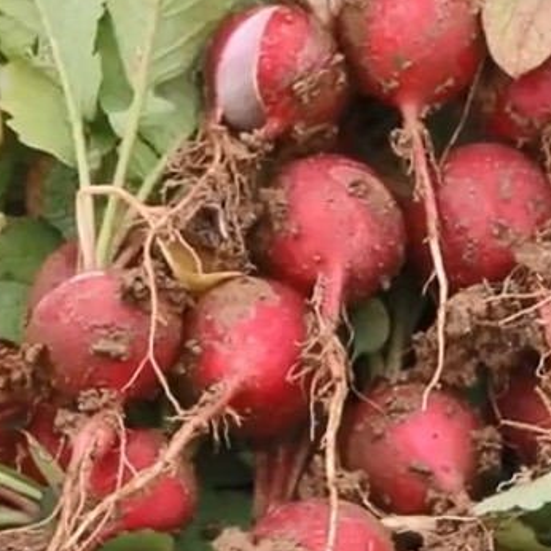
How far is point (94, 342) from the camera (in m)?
0.87
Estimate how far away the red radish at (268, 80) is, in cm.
89.8
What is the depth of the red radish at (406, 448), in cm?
87.4
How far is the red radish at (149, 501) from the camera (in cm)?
86.8
